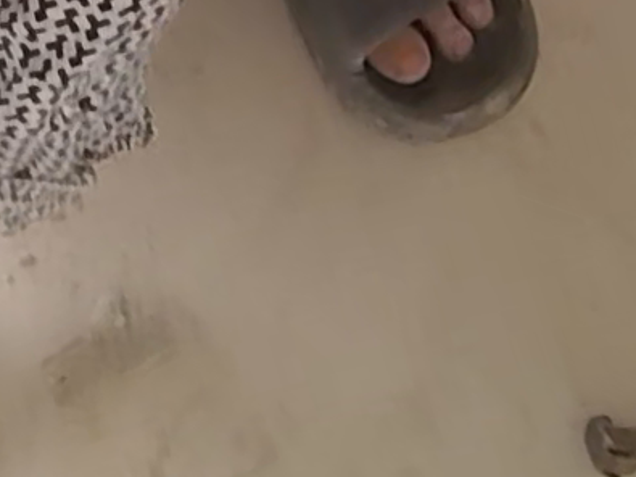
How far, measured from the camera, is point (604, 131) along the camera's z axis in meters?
0.55

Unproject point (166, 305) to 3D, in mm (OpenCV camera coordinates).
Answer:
(-80, 35, 508)

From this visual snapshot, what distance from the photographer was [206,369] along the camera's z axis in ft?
1.65

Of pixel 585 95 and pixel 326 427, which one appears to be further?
pixel 585 95

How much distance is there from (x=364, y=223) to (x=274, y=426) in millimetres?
118

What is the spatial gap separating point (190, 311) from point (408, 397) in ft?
0.40

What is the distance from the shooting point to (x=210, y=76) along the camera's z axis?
52.4 centimetres

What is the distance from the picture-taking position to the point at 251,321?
511 mm

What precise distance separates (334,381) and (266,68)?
17.2 cm

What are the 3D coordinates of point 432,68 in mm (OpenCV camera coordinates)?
(61, -91, 520)

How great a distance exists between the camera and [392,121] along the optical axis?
0.50m

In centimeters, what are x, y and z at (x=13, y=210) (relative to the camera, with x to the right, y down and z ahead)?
(-11.5, -1.1, 35.5)

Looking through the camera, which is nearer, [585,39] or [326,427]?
[326,427]

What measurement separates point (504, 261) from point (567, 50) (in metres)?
0.13

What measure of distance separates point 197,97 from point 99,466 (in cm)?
20.1

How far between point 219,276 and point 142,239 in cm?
4.6

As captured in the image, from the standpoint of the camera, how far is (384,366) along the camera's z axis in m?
0.51

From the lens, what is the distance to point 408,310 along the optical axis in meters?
0.52

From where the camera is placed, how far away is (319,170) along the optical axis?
0.53 metres

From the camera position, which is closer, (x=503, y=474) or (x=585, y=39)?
(x=503, y=474)

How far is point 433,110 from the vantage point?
1.639 feet
